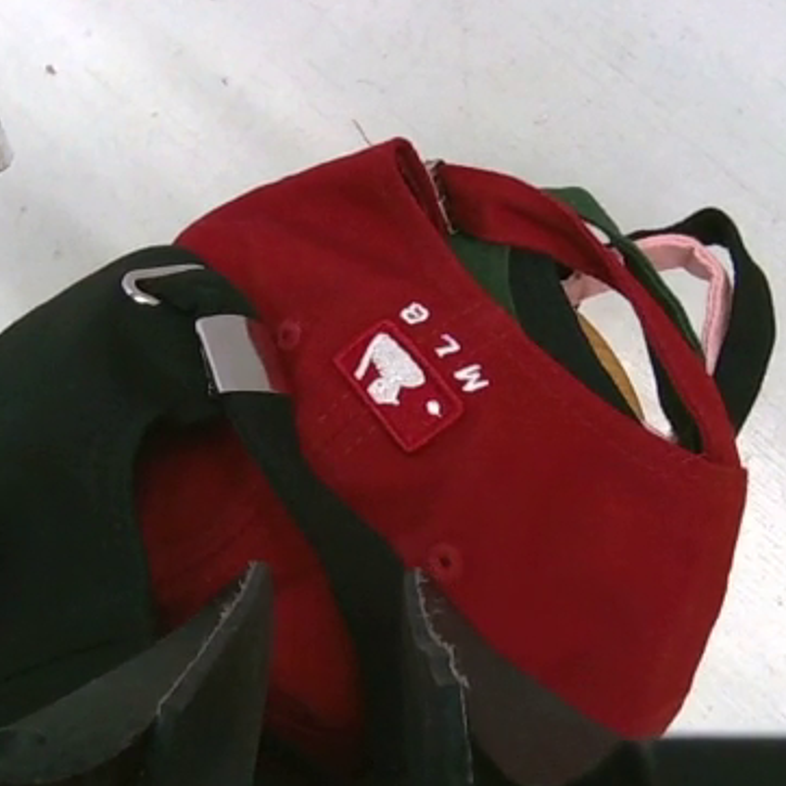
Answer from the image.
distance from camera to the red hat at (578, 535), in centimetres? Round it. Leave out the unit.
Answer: 19
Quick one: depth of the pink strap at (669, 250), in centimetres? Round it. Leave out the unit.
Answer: 22
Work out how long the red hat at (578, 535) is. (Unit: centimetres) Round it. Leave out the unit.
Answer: 16
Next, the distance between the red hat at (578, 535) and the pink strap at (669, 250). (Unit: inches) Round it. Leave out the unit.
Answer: 3
